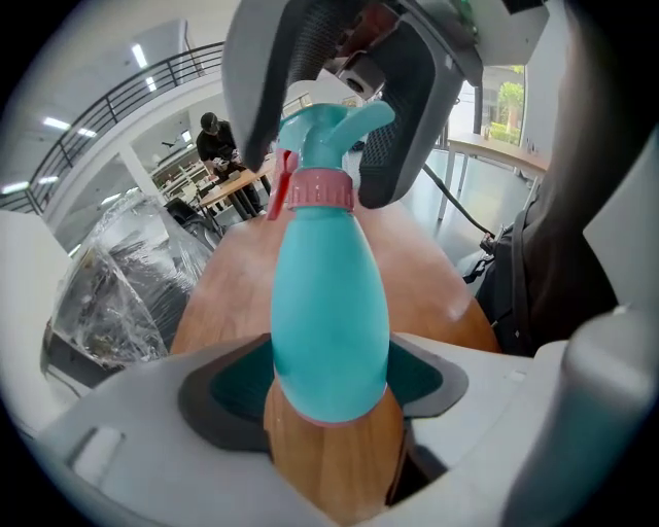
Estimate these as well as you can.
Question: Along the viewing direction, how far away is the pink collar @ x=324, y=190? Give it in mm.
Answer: ~58mm

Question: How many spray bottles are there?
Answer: One

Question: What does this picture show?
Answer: A teal spray bottle with a pink collar and a red trigger is in front of a gripper above a wooden table, with a person in dark clothes working at another table in the background.

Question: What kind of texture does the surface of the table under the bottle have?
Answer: Smooth wood grain

